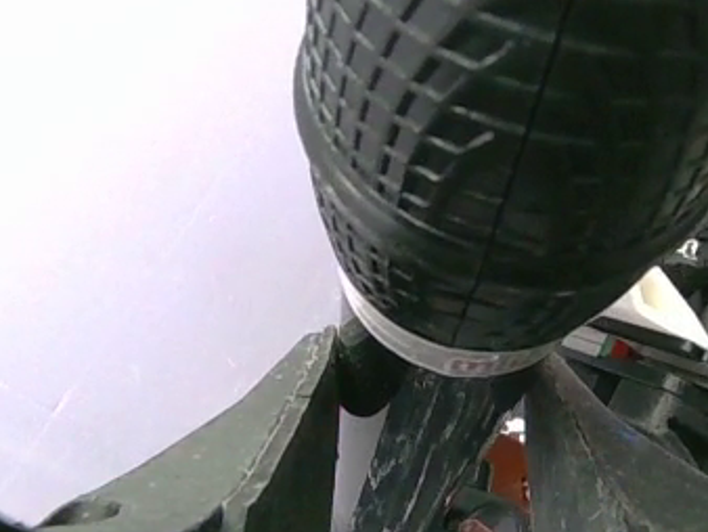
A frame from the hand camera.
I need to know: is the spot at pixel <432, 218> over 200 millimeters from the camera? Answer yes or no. No
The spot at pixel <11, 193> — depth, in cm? 56.2 centimeters
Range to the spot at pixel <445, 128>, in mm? 72 millimeters
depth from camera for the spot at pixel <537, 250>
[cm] 8.1 centimeters
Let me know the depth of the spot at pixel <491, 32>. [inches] 2.5 inches
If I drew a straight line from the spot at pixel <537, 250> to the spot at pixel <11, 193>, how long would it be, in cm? 54.0 centimeters
